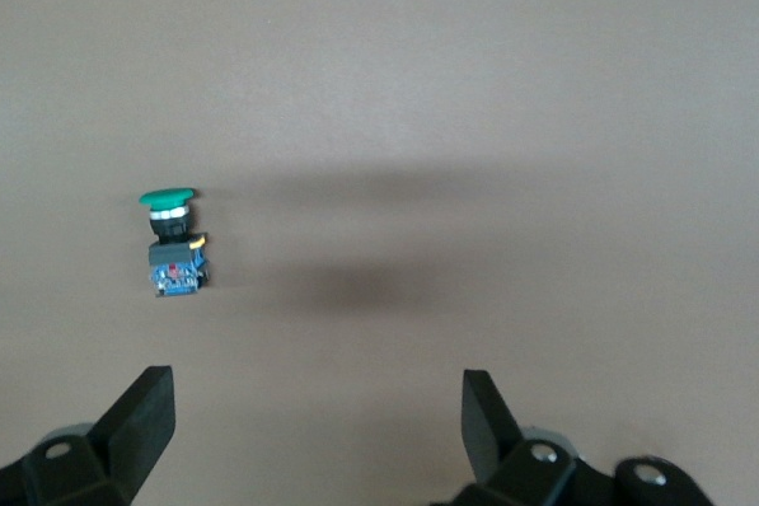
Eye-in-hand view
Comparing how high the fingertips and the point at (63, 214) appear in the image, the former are lower.
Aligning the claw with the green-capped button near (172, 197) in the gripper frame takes 12.1 centimetres to the left and 4.1 centimetres up.
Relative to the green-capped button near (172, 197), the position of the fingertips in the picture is lower.
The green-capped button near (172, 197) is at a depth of 35.7 centimetres.
